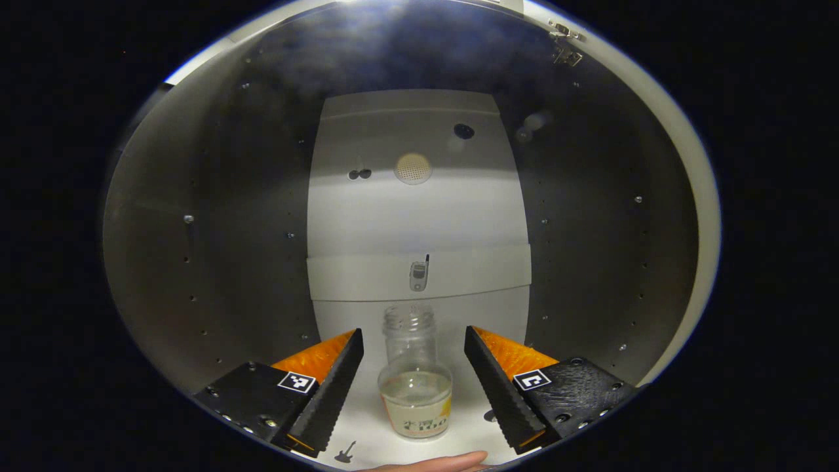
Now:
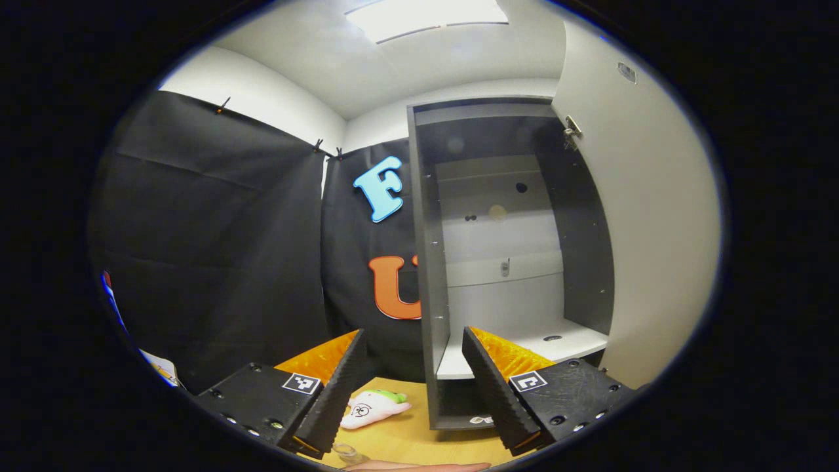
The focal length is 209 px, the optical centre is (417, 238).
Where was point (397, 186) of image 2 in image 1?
hidden
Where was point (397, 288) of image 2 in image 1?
hidden
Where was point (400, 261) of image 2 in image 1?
hidden
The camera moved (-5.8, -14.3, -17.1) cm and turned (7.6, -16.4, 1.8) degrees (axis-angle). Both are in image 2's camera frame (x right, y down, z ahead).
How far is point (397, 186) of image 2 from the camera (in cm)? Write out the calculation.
In image 1: hidden, so can't triangulate
Estimated depth ≈ 89.1 cm
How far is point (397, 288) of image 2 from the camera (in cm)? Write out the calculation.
In image 1: hidden, so can't triangulate
Estimated depth ≈ 77.4 cm
